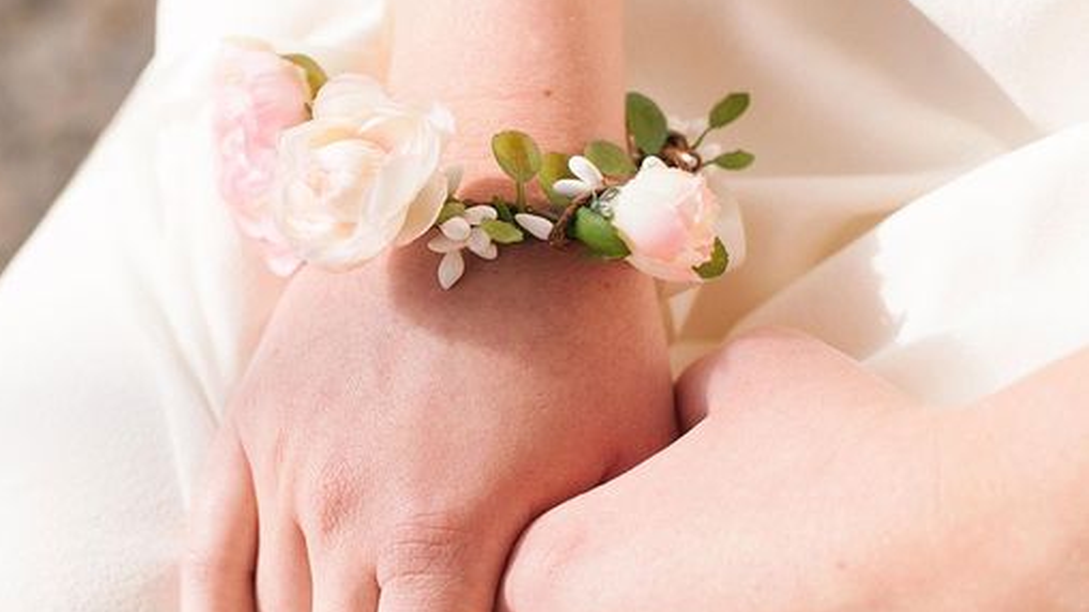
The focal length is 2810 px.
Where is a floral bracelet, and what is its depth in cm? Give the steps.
Pixel: (407, 191)
Edge pixels: (219, 148), (719, 208)
Apparent size = √((719 − 219)² + (208 − 148)²) = 504 px
Physical size ≈ 10.6 cm
Distance from the camera = focal length × physical size ÷ apparent size = 2810 × 10.6 ÷ 504 = 59.1 cm
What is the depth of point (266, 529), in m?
0.61
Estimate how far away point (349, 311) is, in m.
0.61
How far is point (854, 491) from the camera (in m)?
0.56
